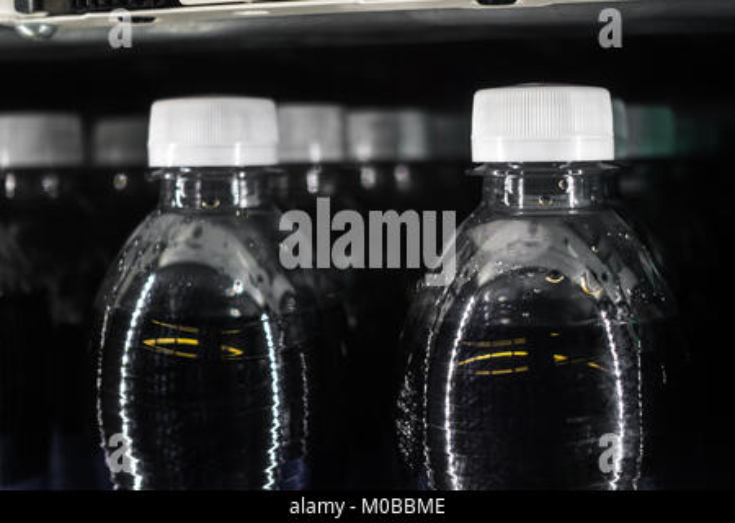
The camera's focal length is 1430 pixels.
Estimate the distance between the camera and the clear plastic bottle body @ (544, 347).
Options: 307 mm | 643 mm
307 mm
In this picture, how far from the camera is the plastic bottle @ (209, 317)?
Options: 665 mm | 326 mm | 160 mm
326 mm
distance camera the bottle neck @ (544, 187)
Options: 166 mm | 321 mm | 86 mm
321 mm
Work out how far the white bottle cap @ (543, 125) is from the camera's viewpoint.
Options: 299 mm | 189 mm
299 mm
